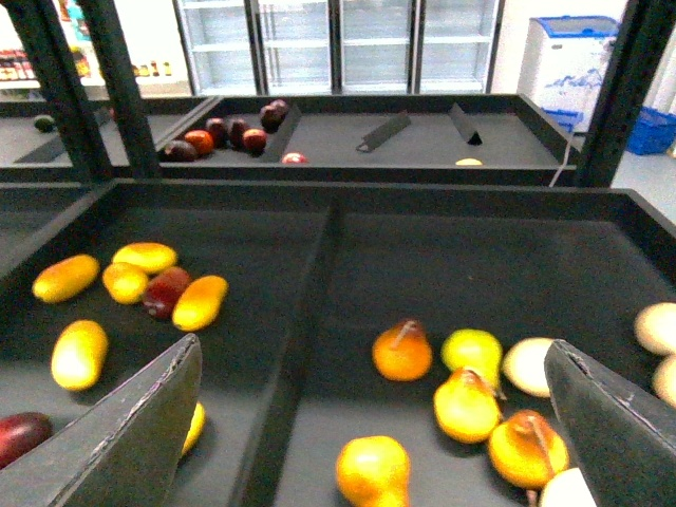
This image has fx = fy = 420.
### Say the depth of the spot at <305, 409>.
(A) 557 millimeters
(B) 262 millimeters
A

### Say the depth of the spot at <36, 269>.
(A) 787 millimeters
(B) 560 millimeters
A

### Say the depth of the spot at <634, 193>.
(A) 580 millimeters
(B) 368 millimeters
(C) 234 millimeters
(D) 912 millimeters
D

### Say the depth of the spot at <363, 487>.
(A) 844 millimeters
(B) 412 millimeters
B

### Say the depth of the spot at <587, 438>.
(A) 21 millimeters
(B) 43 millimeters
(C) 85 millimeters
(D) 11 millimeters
C

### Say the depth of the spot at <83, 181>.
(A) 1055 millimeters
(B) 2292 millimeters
A

